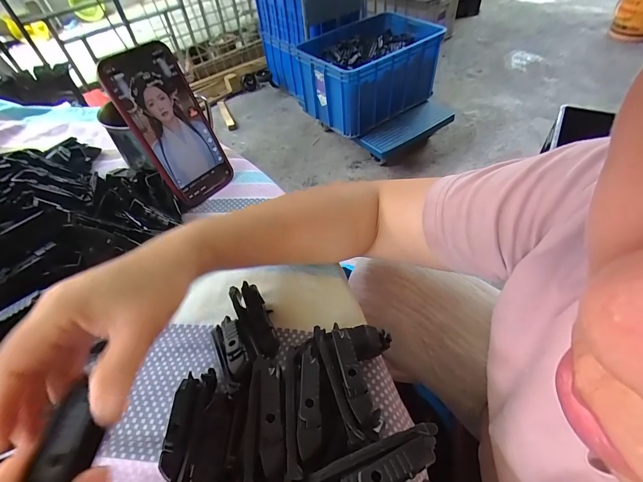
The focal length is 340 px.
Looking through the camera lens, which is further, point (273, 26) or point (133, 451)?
point (273, 26)

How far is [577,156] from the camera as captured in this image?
221mm

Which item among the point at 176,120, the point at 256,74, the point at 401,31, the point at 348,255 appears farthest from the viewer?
the point at 256,74

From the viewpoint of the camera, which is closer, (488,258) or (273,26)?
(488,258)

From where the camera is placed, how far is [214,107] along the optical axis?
2215mm

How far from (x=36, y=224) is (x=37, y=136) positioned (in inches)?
12.41

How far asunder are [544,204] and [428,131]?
1.648 m

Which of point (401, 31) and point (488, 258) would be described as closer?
point (488, 258)

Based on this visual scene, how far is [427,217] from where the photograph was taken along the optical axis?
0.297 m

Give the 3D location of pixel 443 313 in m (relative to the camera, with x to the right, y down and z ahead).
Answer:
(0.137, 0.082, 0.381)

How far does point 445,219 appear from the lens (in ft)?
0.931

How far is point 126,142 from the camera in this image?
0.382 meters

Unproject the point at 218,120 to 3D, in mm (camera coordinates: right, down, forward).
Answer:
(-625, -731, 2052)

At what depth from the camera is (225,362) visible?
0.242m

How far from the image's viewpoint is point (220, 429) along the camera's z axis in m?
0.218

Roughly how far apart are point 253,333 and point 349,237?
0.395ft

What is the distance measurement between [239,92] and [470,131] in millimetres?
1637

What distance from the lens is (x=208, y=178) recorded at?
0.405 meters

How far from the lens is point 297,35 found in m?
1.965

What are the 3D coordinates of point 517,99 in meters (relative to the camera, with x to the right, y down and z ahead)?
(1.276, -0.926, 2.203)

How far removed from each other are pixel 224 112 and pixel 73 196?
2.137m

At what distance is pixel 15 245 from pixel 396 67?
1553 mm

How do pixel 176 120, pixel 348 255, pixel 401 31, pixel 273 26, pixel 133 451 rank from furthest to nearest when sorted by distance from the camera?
pixel 273 26, pixel 401 31, pixel 176 120, pixel 348 255, pixel 133 451
